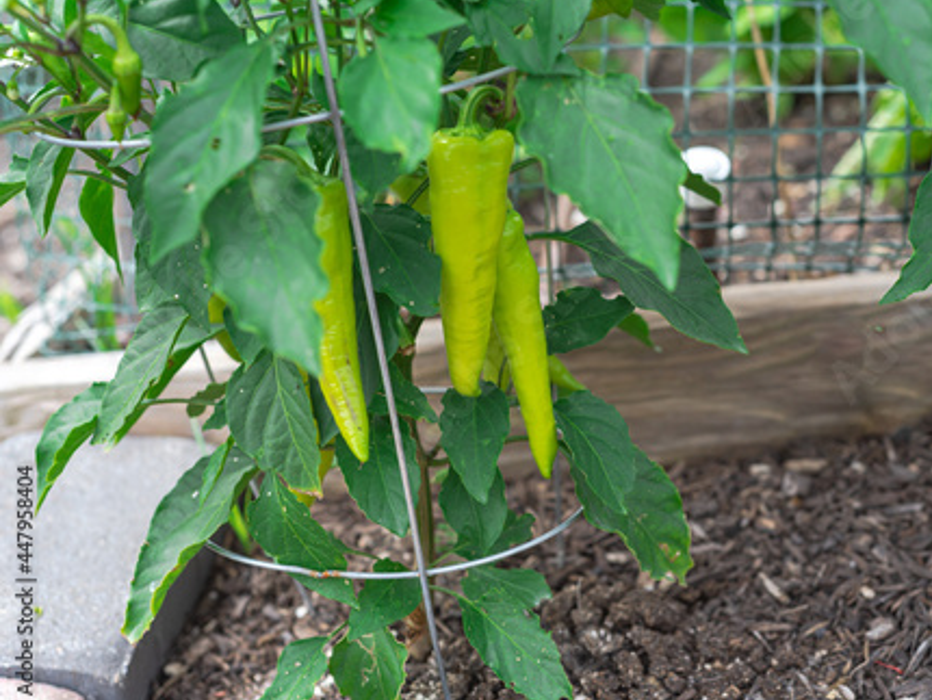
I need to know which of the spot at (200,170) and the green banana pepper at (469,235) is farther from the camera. green banana pepper at (469,235)
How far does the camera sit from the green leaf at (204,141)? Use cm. 74.6
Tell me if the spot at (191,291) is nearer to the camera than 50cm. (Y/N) N
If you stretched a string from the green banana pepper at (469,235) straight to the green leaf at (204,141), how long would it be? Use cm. 15.9
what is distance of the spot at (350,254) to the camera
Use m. 0.846
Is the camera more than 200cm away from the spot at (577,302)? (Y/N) N
